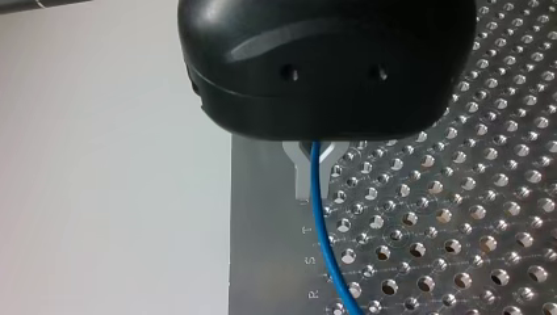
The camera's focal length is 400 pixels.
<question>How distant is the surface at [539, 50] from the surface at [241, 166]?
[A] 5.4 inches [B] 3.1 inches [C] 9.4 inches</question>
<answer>C</answer>
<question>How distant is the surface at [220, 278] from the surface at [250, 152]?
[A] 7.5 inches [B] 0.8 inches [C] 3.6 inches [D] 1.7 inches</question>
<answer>C</answer>
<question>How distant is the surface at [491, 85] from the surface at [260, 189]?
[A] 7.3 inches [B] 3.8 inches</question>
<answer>A</answer>
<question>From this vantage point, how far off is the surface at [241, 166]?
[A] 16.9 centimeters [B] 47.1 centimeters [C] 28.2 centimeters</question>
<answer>C</answer>
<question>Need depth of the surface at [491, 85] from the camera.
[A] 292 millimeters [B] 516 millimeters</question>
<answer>A</answer>
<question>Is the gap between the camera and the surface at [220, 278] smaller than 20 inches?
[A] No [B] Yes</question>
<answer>B</answer>
